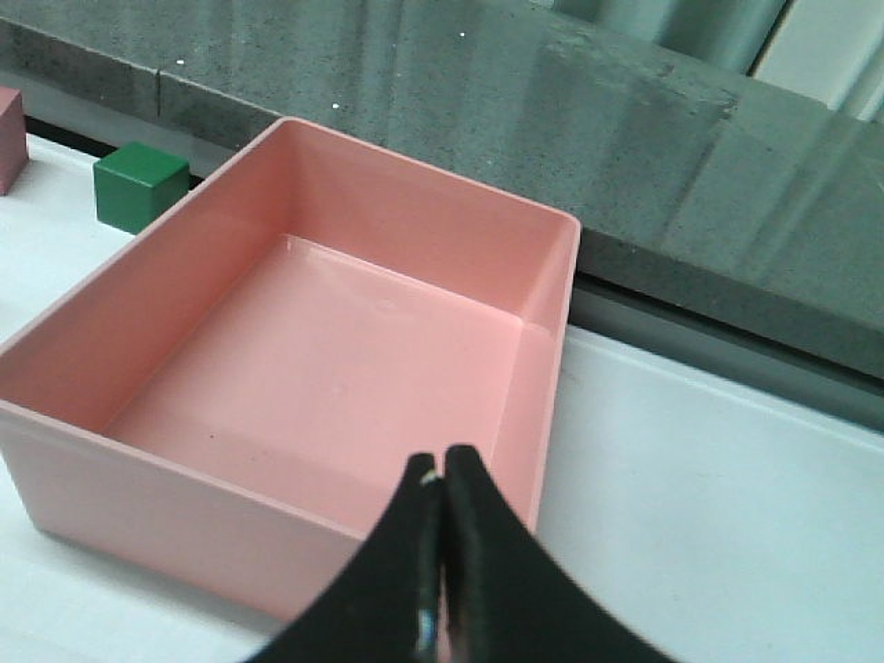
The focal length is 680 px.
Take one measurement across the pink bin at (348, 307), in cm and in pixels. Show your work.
True span ≈ 23.7 cm
Opposite edges: (74, 291), (544, 458)
Span in the image = √((544 - 74)² + (458 - 291)²) = 499 px
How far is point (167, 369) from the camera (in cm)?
42.4
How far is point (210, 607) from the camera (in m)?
0.33
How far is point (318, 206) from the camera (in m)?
0.55
